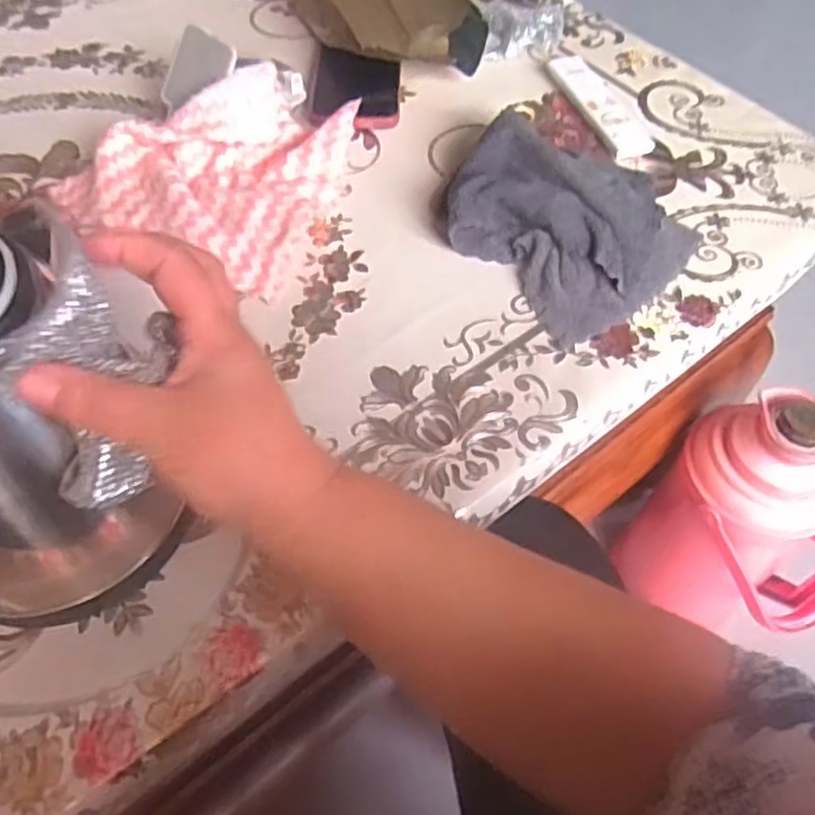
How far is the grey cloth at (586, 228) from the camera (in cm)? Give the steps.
Edge pixels: (477, 142), (651, 302)
Real size ≈ 18.3 cm
Apparent size = √((651 − 477)² + (302 − 142)²) = 236 px
Focal length ≈ 730 px
Distance = focal length × real size ÷ apparent size = 730 × 18.3 ÷ 236 = 56.6 cm
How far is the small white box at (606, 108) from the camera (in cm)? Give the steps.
Edge pixels: (561, 55), (641, 157)
Real size ≈ 11.8 cm
Apparent size = √((641 − 561)² + (157 − 55)²) = 130 px
Distance = focal length × real size ÷ apparent size = 730 × 11.8 ÷ 130 = 66.3 cm
